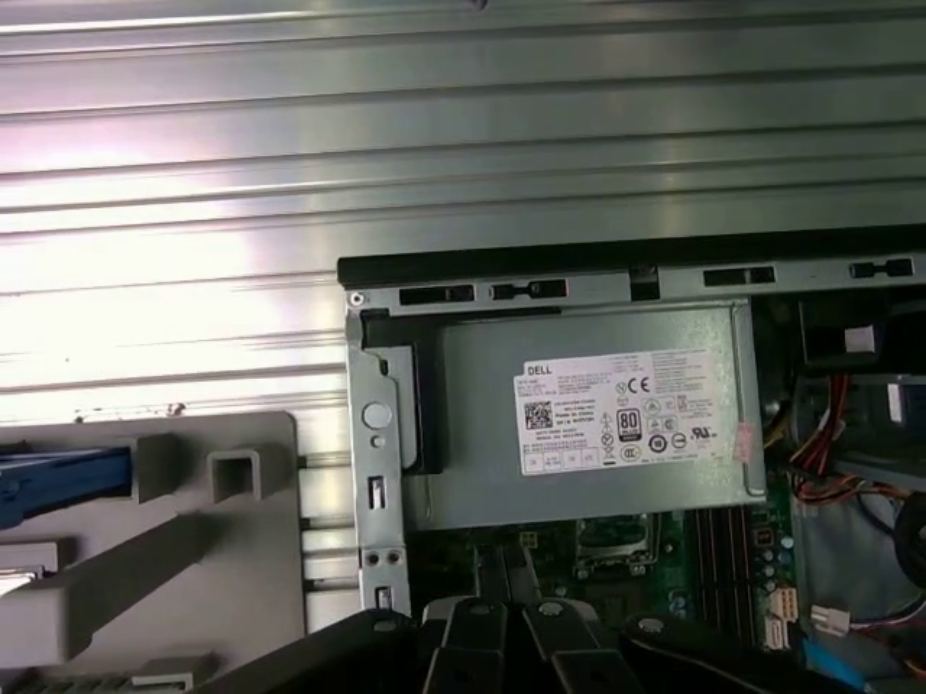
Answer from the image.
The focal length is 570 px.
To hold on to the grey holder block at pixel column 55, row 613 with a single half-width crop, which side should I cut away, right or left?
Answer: right
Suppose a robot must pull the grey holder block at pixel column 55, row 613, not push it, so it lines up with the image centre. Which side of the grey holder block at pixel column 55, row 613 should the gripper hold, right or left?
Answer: right
